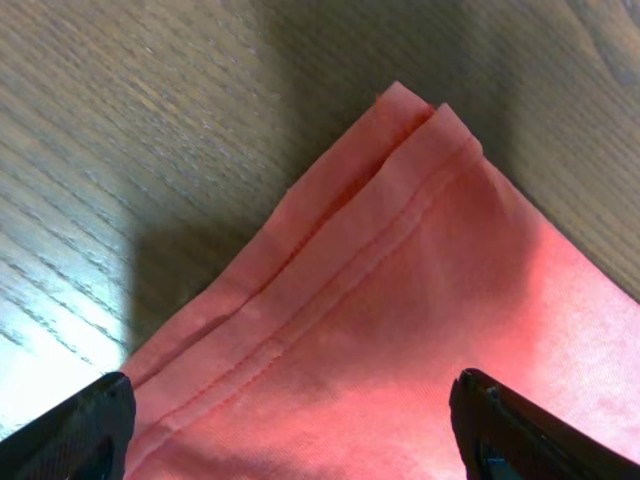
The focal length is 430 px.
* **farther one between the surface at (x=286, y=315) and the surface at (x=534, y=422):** The surface at (x=286, y=315)
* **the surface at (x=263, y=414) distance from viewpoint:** 13.3 cm
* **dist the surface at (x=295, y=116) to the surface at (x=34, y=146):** 7.4 cm
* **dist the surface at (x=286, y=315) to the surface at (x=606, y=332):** 12.0 cm
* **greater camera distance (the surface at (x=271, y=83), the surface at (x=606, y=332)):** The surface at (x=606, y=332)
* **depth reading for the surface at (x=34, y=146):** 11.4 cm
